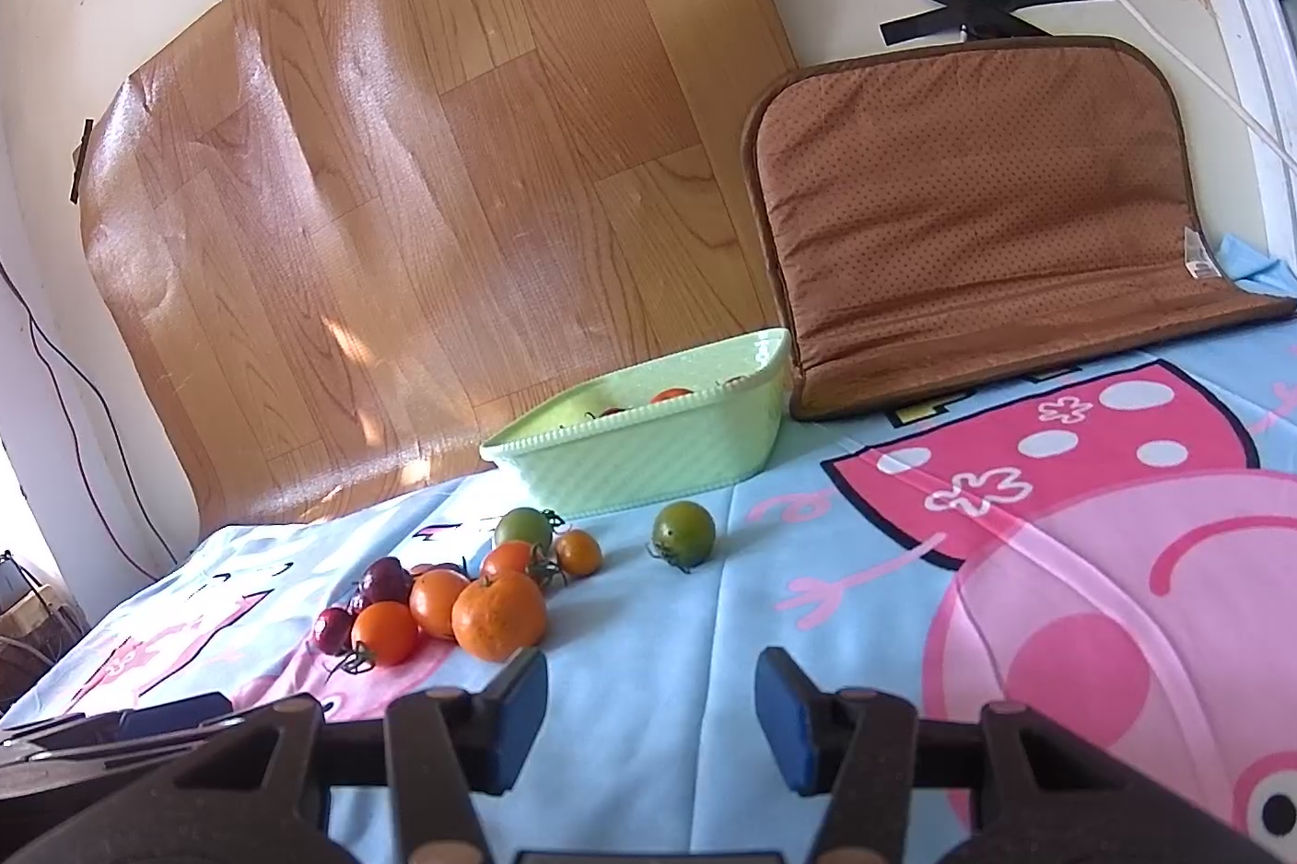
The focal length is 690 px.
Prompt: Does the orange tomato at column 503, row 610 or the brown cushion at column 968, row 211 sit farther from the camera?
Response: brown cushion

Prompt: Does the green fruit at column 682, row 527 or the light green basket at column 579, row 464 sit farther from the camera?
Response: light green basket

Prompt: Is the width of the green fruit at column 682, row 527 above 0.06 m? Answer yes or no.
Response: no

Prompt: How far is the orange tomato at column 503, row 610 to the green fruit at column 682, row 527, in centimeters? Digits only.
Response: 7.8

